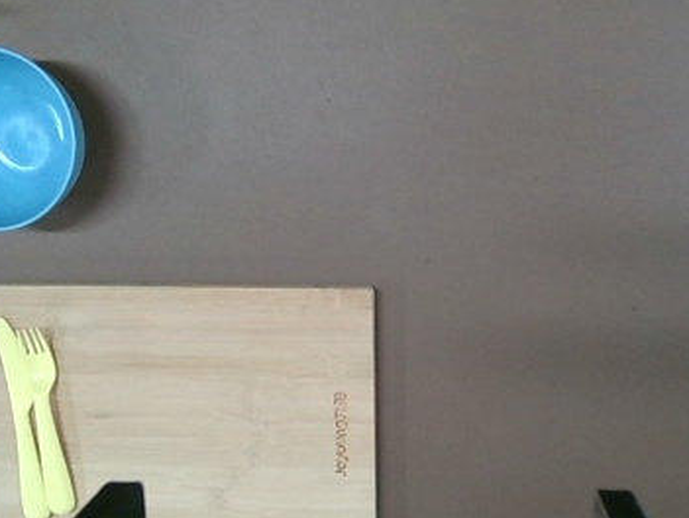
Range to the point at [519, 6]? I'd estimate 56.3 centimeters.
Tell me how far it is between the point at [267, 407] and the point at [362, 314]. Looks like 10.8 centimeters.
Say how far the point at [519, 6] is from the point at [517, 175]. It's about 12.8 centimeters.
